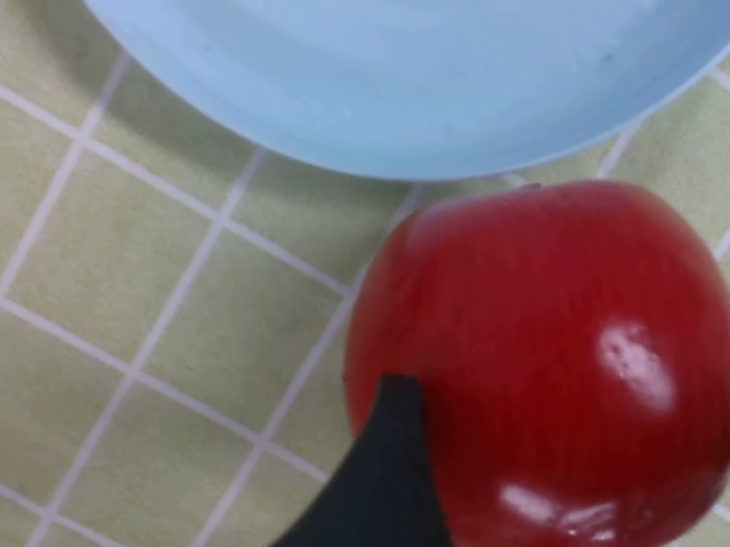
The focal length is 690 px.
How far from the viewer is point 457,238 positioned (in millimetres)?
126

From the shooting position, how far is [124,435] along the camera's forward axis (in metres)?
0.188

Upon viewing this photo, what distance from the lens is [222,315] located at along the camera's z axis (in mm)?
182

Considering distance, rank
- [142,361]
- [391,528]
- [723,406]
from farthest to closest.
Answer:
1. [142,361]
2. [723,406]
3. [391,528]

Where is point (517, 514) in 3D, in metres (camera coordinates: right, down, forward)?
(0.025, 0.037, 0.110)

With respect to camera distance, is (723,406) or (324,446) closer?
(723,406)

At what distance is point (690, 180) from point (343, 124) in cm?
9.1

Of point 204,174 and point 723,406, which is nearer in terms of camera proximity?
point 723,406

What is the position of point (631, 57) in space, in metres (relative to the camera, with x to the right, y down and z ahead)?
(0.065, -0.054, 0.167)

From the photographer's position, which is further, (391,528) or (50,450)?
(50,450)

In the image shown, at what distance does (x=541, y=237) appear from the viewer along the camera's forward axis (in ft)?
0.390

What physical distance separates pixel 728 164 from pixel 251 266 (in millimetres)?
126

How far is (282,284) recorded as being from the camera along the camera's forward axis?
18.1 cm

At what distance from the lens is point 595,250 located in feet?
0.379

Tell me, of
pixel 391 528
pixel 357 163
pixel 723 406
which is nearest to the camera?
pixel 391 528

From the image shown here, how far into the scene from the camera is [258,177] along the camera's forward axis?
176 mm

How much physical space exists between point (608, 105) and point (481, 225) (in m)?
0.062

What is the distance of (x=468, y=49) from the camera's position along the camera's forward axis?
0.169 m

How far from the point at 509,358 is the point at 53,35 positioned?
135mm

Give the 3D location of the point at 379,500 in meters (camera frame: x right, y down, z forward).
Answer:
(0.002, 0.023, 0.072)

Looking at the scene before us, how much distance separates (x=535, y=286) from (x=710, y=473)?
4.0 cm

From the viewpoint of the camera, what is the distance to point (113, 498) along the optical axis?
0.191 meters
